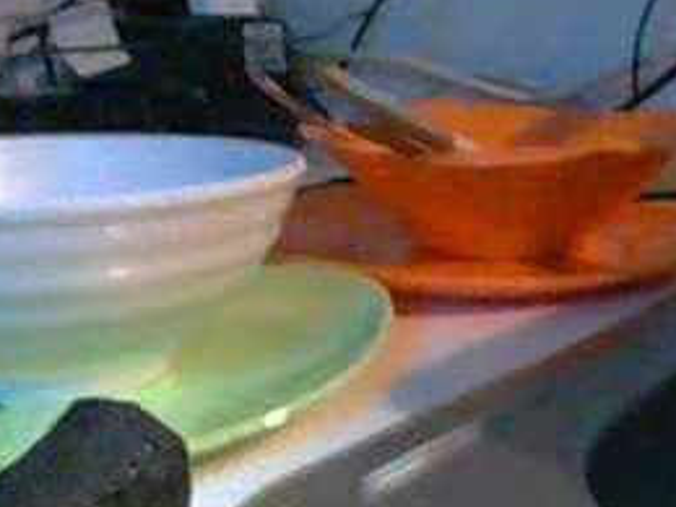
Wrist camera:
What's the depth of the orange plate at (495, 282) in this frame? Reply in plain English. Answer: It's about 16.6 in away.
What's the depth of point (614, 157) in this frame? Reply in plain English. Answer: It's about 17.0 in away.
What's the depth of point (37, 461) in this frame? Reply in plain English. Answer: It's about 3.2 in away.
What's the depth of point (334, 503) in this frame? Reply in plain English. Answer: It's about 9.9 in away.
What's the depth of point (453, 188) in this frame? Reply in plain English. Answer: It's about 17.7 in away.
